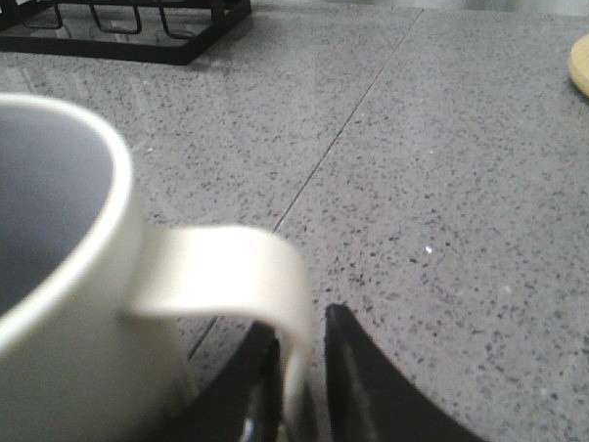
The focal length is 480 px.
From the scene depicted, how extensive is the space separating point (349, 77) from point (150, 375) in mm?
277

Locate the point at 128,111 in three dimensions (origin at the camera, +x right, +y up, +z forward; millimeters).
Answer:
(-102, 67, 297)

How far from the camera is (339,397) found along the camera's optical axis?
0.094 metres

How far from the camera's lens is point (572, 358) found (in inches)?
5.95

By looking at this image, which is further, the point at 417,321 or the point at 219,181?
the point at 219,181

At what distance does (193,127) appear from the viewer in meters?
0.278

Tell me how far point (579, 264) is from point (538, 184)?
0.167ft

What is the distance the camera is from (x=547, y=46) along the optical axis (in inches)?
13.42

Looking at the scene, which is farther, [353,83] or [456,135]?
[353,83]

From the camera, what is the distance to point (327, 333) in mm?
103

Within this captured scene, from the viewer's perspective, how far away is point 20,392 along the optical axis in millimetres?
53

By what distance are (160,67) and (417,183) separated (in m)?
0.218

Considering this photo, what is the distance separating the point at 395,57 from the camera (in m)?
0.342

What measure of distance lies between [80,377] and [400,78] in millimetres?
293

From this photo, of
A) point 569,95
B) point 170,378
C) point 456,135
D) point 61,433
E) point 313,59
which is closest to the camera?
point 61,433

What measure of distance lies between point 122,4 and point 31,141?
44.2 cm

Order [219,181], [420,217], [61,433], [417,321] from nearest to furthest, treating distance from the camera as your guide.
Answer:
[61,433], [417,321], [420,217], [219,181]

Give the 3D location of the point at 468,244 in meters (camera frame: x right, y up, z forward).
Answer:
(0.069, -0.009, 0.192)

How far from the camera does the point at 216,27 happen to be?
1.247ft

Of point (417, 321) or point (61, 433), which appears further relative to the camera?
point (417, 321)

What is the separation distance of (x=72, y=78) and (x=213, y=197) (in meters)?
0.187

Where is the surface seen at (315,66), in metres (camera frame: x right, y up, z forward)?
(0.015, 0.109, 0.337)

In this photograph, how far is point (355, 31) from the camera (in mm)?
386
